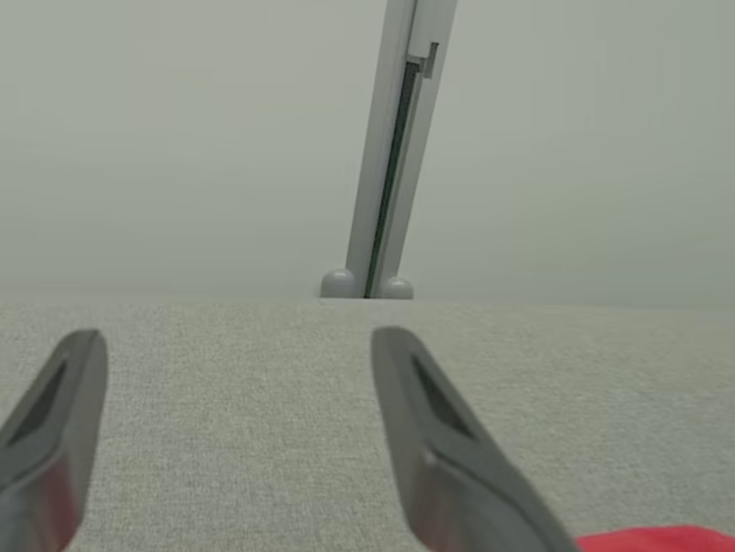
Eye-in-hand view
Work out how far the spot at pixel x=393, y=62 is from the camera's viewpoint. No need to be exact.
about 0.73 m
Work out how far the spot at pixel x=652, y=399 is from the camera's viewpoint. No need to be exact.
about 0.40 m
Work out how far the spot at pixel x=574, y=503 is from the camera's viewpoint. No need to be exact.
about 0.31 m
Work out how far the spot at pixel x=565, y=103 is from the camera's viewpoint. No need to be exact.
about 0.77 m
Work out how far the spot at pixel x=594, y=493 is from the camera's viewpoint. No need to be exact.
about 0.32 m
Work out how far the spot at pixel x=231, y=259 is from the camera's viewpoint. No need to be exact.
about 0.79 m
